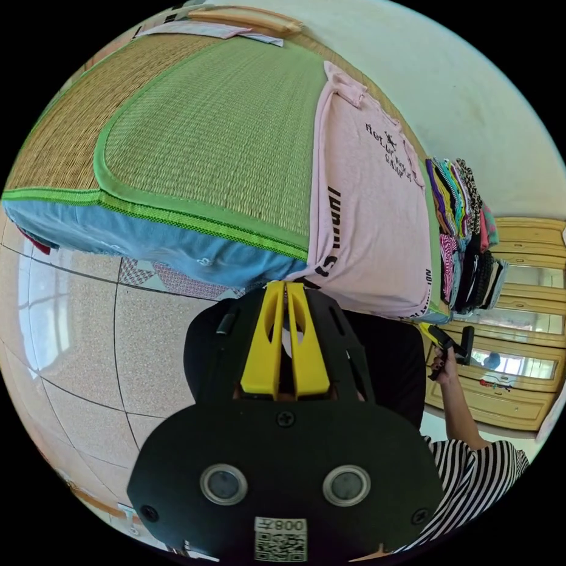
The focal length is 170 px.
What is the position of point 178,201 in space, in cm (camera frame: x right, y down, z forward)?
(-12.0, -9.4, 16.3)

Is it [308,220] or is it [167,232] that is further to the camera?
[308,220]

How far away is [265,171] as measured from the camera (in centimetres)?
21.9

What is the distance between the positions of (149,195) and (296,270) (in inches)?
9.29

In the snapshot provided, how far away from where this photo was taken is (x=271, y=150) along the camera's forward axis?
8.78 inches

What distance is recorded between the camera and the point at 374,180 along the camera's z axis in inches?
14.07

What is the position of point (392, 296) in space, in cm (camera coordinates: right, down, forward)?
(29.4, 3.4, 40.4)

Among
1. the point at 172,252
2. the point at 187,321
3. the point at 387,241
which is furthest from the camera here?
the point at 187,321

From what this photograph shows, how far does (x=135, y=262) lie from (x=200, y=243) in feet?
2.434

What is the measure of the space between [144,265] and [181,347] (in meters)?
0.455

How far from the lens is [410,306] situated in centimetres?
50.4

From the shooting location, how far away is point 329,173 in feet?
0.927

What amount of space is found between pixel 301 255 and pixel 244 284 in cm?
15.9

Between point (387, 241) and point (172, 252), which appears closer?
point (172, 252)

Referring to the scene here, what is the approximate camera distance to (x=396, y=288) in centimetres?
40.8

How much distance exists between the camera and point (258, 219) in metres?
0.213

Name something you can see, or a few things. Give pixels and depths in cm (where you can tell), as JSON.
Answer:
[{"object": "pink short-sleeve shirt", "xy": [368, 236], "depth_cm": 33.5}, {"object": "wooden wardrobe", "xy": [514, 382]}]

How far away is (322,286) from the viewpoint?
290 millimetres
